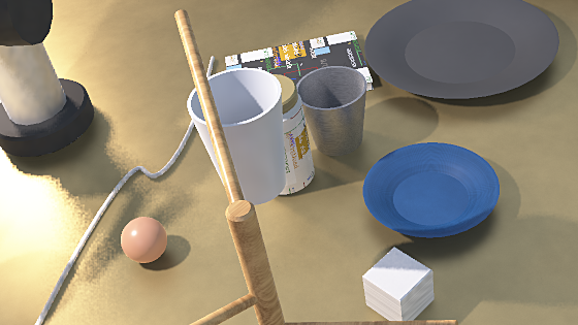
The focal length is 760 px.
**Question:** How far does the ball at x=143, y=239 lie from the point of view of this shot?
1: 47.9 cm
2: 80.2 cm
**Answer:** 2: 80.2 cm

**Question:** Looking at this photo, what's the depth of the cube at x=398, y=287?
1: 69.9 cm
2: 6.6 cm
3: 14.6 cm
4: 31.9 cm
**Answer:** 1: 69.9 cm

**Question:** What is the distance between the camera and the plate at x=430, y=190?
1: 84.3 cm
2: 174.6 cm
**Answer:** 1: 84.3 cm

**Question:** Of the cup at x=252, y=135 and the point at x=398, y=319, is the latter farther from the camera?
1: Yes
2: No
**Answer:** 1: Yes

